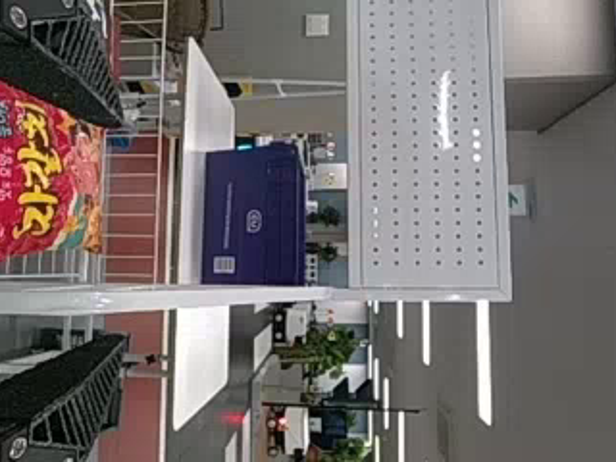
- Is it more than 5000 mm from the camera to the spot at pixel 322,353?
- yes
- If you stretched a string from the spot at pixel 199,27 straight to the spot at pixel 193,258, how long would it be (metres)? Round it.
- around 1.03 m
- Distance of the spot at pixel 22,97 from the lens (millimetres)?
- around 345 mm
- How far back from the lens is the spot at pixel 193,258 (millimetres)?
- around 1317 mm
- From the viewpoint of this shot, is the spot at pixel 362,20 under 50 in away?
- yes
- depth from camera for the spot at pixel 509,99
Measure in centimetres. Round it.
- around 245 cm
